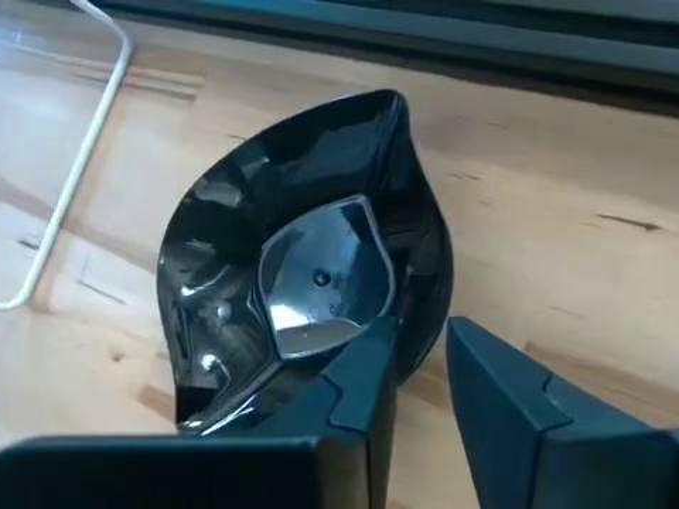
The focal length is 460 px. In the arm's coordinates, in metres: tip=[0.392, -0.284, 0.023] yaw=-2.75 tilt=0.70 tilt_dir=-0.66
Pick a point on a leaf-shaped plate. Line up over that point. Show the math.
Leaf-shaped plate: at (228, 269)
Spot straight below the gripper: (430, 332)
Gap right in the image ≈ -0.054 m
Gap up in the image ≈ 0.017 m
Image right, in the arm's axes = (cos(yaw), sin(yaw)) = (cos(-2.75), sin(-2.75)) = (-0.924, -0.382)
Image up, in the arm's axes = (-sin(yaw), cos(yaw)) = (0.382, -0.924)
Move = gap right × image right + gap up × image up = -0.054 × (-0.924, -0.382) + 0.017 × (0.382, -0.924) = (0.056, 0.005) m
New position = tip + move = (0.392, -0.284) + (0.056, 0.005) = (0.448, -0.279) m
Distance to move = √(0.056² + 0.005²) = 0.056 m
Lined up before moving (within 0.02 m)? 0.056 ≥ 0.02, so no
